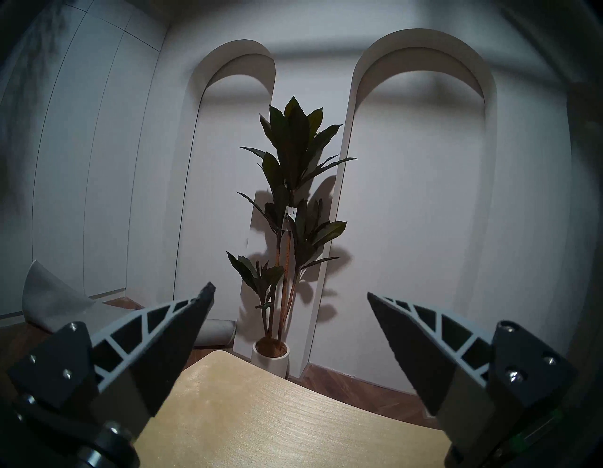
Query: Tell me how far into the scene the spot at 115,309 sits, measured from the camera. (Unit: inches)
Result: 55.3 in
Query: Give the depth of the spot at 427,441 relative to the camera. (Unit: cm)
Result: 24.3 cm
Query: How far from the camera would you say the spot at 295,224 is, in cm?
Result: 121.6 cm
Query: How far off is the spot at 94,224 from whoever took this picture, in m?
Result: 1.559 m
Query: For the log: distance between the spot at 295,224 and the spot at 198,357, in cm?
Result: 104.6 cm
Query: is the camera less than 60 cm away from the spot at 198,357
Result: nope
